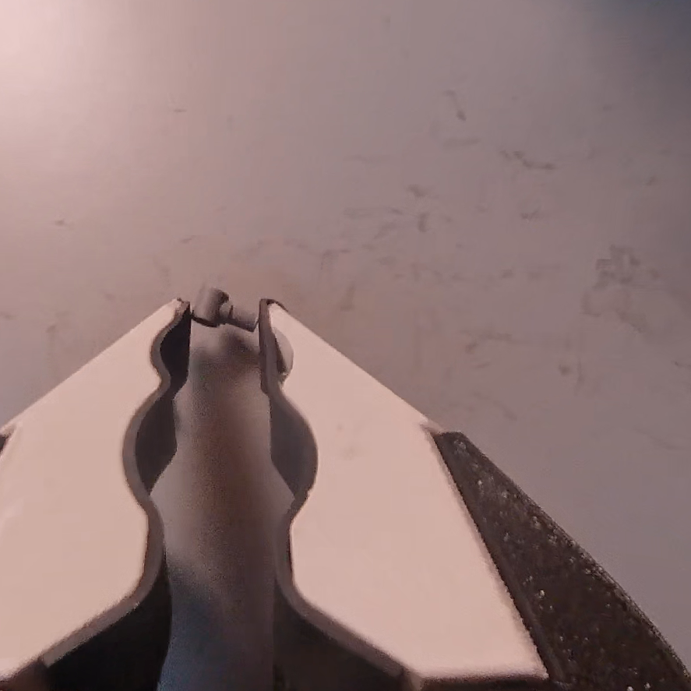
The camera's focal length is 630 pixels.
is the camera less than 30 cm away from the spot at 295,104
Return a boolean.
True
How far does the camera sit from the spot at 57,320? Answer in centimeters. Tell me briefly.
Around 15.2 cm.
If I'm looking through this camera, how far away is the spot at 118,668? Answer in centimeters. Tell me briefly.
The depth is 6.4 cm.
What depth does the camera see the spot at 635,656 at? Answer in centimeters. Tell me briefly.
Roughly 7.1 cm.
Estimate depth: the spot at 654,682. Answer in centimeters. Tell me briefly.
Approximately 6.8 cm.
